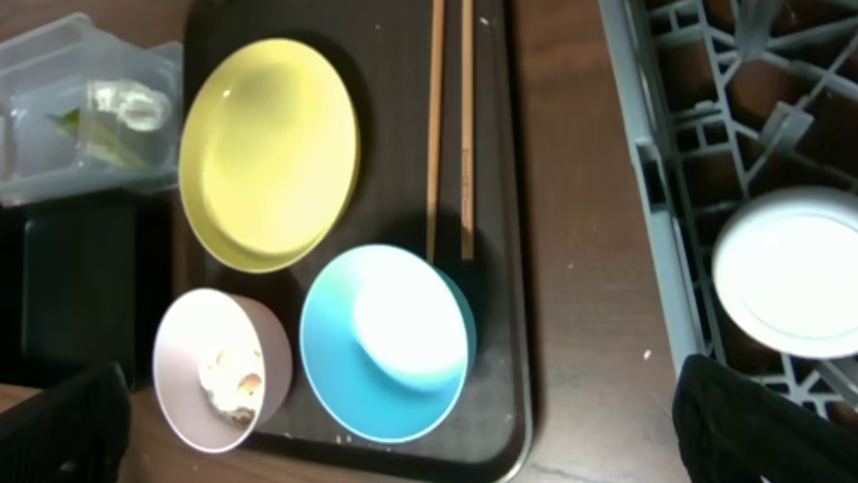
jaw tips to the yellow plate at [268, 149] forward along the gripper's axis: 360 millimeters
forward reach from the gripper tips to the white round dish at [814, 268]: 93 millimeters
